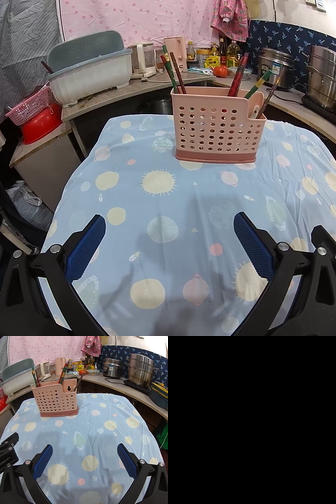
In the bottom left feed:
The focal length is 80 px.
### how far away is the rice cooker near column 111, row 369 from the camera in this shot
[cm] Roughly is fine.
78 centimetres.

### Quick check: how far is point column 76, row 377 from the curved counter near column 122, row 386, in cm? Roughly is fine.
52 centimetres.

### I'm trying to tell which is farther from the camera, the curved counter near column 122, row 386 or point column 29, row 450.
The curved counter near column 122, row 386.

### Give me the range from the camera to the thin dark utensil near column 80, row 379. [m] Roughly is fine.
0.30 metres.

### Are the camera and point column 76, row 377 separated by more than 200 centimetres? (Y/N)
N.

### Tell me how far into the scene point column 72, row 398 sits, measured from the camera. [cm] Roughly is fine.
30 centimetres.

